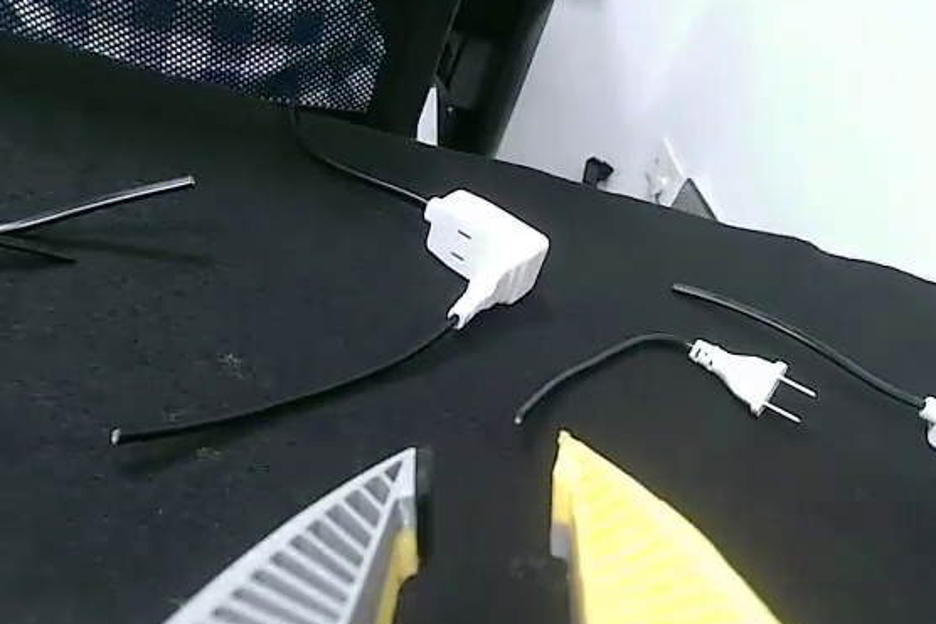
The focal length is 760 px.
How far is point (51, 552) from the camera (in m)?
0.18
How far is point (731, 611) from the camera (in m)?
0.09
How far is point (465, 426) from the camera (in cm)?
25.9
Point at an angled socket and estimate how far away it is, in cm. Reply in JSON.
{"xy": [485, 248], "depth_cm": 31.0}
